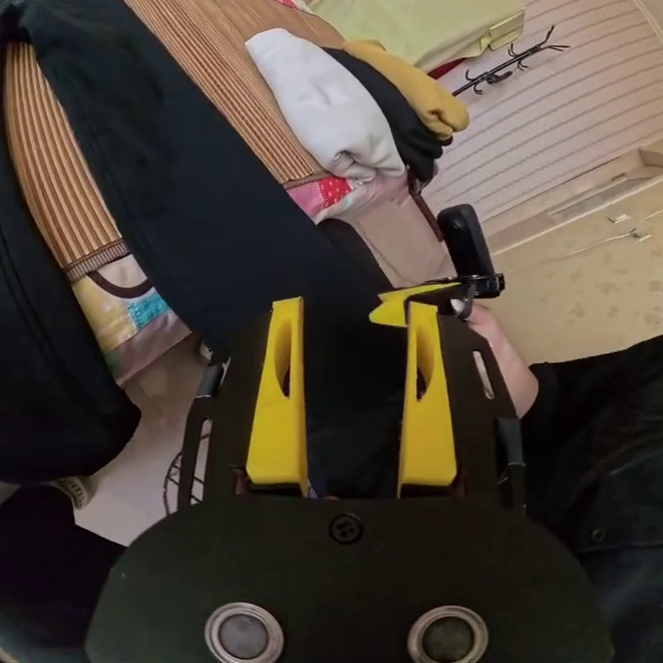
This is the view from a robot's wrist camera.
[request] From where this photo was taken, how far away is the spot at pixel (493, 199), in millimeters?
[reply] It's roughly 2271 mm from the lens.
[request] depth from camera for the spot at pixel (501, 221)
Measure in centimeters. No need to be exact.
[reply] Somewhere near 232 cm.
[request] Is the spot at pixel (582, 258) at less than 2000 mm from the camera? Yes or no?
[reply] Yes
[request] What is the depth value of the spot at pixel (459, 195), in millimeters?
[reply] The depth is 2453 mm.
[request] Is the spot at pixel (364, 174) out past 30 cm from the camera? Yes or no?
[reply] Yes
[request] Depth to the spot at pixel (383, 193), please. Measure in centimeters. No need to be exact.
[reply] I'd say 73 cm.
